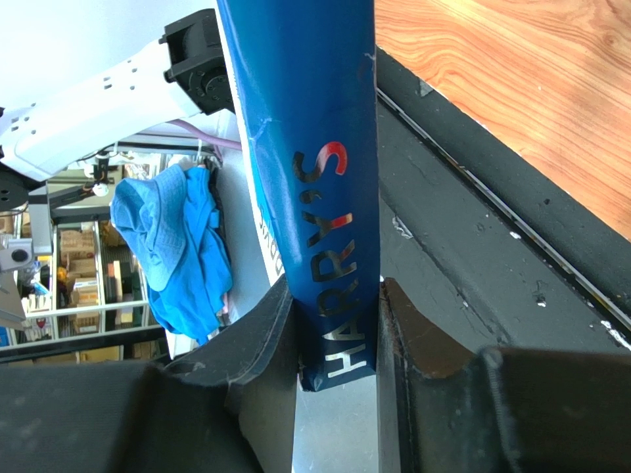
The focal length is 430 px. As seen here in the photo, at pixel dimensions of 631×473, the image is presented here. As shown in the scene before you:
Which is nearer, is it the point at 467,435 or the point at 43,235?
the point at 467,435

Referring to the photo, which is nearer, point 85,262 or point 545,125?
point 545,125

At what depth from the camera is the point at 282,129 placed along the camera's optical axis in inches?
3.54

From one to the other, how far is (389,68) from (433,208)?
143 mm

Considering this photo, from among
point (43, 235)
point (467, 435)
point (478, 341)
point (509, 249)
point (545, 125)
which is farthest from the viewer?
point (43, 235)

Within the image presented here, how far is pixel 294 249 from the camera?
0.357ft

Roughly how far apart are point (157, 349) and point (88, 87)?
4.758 m

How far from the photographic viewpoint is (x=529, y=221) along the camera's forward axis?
26.9cm

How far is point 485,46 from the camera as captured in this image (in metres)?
0.277

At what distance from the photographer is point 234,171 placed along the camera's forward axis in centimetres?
73.3

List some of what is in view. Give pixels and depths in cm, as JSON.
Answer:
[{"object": "flat blue razor box", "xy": [305, 118], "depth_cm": 8.9}]

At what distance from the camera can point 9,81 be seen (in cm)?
64.8

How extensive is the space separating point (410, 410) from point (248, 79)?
0.069m

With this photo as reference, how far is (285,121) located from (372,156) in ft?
0.074

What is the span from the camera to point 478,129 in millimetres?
296

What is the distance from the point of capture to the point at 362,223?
0.107m

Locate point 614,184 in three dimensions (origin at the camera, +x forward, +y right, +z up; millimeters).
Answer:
(211, 155, 27)

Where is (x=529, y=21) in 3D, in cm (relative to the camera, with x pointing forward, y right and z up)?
(24.8, 13.0, 13.0)
